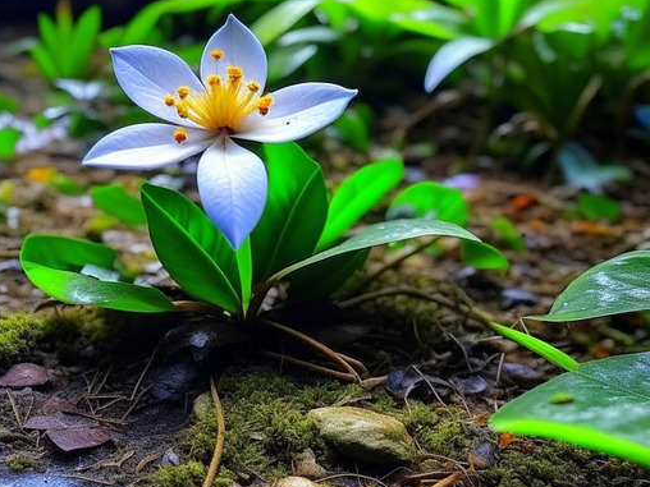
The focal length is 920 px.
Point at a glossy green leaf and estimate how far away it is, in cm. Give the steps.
Position in the image: (383, 237)
Endpoints: (273, 278), (465, 229)
Size in pixels = sqrt((465 - 273)**2 + (278 - 229)**2) = 198 px
Real size ~ 5.1 cm
Distance from the camera = focal length * real size / size in pixels = 920 * 5.1 / 198 = 23.7 cm
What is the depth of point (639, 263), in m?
0.23
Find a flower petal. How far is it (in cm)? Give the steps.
Position in the image: (146, 147)
Endpoints: (87, 154), (214, 137)
Size in pixels = sqrt((214 - 87)**2 + (154 - 137)**2) = 128 px
Real size ~ 3.1 cm
Distance from the camera = focal length * real size / size in pixels = 920 * 3.1 / 128 = 22.3 cm
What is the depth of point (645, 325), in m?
0.29
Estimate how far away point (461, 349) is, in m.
0.27
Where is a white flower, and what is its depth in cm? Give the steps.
Position in the image: (215, 120)
Endpoints: (100, 141), (333, 120)
Size in pixels = sqrt((333 - 100)**2 + (141 - 120)**2) = 234 px
Real size ~ 5.8 cm
Distance from the camera = focal length * real size / size in pixels = 920 * 5.8 / 234 = 22.8 cm
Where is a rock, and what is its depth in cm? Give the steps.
Position in the image: (365, 435)
Endpoints: (309, 414), (416, 453)
Size in pixels = sqrt((416 - 309)**2 + (453 - 414)**2) = 114 px
Real size ~ 2.8 cm
Distance from the camera = focal length * real size / size in pixels = 920 * 2.8 / 114 = 22.6 cm
